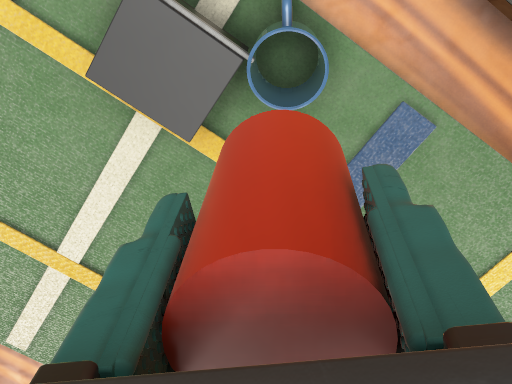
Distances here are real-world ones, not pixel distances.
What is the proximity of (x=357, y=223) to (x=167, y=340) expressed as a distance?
0.189ft

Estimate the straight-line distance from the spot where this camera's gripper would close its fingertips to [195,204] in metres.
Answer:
0.52

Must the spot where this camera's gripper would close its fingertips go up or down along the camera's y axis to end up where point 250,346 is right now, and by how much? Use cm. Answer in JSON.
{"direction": "down", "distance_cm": 2.9}

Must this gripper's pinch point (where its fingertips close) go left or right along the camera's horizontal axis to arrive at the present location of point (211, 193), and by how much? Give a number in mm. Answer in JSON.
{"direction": "left", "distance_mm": 22}

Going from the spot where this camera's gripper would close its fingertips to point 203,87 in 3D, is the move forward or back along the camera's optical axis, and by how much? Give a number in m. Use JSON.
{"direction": "forward", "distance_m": 0.346}

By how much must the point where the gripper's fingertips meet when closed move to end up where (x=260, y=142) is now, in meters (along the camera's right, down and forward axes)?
(-0.006, -0.025, -0.003)

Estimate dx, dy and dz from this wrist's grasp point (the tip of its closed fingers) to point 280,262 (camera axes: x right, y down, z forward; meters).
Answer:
(-0.003, 0.007, -0.059)

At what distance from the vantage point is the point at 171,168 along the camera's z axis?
0.64 meters

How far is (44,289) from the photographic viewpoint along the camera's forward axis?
0.75m

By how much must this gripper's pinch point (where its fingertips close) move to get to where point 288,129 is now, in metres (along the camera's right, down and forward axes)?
(0.004, -0.031, 0.006)

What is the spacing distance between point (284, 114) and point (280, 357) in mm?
99

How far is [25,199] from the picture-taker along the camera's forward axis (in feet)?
2.21

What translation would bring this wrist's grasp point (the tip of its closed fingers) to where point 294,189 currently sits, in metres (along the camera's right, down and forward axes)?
(0.002, -0.009, -0.036)

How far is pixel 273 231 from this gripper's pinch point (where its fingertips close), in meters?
0.06

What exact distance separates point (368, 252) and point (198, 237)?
0.04 meters

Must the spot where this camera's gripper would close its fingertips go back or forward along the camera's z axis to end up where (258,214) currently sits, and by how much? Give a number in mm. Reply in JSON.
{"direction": "back", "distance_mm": 47}

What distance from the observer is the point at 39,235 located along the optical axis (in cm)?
70.4

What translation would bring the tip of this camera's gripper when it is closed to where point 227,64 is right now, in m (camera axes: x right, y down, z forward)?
(-0.039, -0.149, 0.332)

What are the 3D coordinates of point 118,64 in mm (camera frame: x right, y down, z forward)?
(-154, -143, 492)

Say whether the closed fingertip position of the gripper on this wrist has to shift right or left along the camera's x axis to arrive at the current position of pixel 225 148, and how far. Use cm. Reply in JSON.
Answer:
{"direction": "left", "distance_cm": 2.0}
